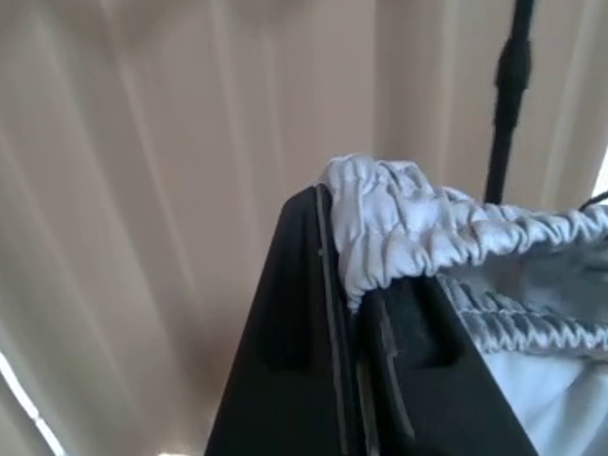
**Camera-to-surface at column 453, row 61 range? Roughly is fine. Use a full sentence.**
The depth of the surface at column 453, row 61 is 863 mm.

**Distance of the surface at column 123, row 372 from the lens? Roughly is fine. Use a full sentence.**
The camera is separated from the surface at column 123, row 372 by 846 mm.

**How far away from the viewer does the surface at column 359, row 14 sit? Roughly is fine. Use a full sentence.**
The camera sees the surface at column 359, row 14 at a depth of 711 mm.

**Does the surface at column 96, row 23 or the surface at column 555, row 47 sit farther from the camera? Use a full sentence.**
From the camera's viewpoint, the farther of the surface at column 96, row 23 and the surface at column 555, row 47 is the surface at column 555, row 47.

**Which one's further back, the surface at column 552, row 73 or the surface at column 238, row 218? Use a full sentence.**
Out of the surface at column 552, row 73 and the surface at column 238, row 218, the one further from the camera is the surface at column 552, row 73.

**Calculate the distance from the surface at column 123, row 372 to the surface at column 552, row 73. Roughly is fine. Use a full sentence.**
The segment joining the surface at column 123, row 372 and the surface at column 552, row 73 has a length of 950 mm.

